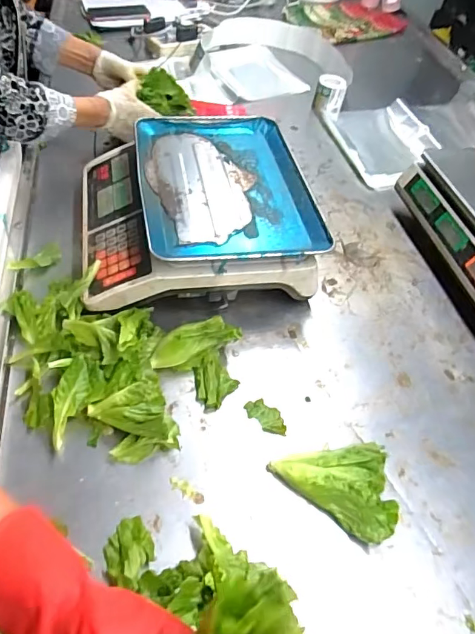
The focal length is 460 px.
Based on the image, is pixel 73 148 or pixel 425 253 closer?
pixel 425 253

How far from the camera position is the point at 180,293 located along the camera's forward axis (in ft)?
1.97

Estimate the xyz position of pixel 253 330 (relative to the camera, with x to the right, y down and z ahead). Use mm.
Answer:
(20, 18, 646)

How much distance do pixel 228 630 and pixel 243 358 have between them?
1.273ft

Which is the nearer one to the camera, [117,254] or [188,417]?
[188,417]

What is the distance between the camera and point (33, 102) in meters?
0.62

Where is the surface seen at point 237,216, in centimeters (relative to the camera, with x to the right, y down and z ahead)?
(-0.1, -13.7, 62.6)

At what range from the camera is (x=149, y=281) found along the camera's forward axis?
0.57 metres

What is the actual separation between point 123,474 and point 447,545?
1.126 ft

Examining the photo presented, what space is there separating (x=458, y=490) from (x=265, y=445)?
0.706 feet

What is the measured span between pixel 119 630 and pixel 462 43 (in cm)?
202.3

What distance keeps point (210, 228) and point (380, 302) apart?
28.2 centimetres

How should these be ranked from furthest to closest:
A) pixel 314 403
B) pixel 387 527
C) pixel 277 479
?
pixel 314 403
pixel 277 479
pixel 387 527

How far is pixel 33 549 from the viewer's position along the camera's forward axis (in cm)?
30.6

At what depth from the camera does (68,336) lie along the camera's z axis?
0.56m

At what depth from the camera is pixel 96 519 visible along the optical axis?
0.46m

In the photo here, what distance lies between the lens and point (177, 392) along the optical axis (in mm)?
564

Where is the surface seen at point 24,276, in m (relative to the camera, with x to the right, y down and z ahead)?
(-0.309, -0.059, 0.642)

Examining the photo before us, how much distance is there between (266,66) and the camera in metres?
1.27

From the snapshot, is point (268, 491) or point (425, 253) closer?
point (268, 491)

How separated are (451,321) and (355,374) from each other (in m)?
0.19

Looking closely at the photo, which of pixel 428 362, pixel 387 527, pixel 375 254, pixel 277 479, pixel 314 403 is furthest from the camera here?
pixel 375 254

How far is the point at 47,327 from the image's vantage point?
1.890 feet
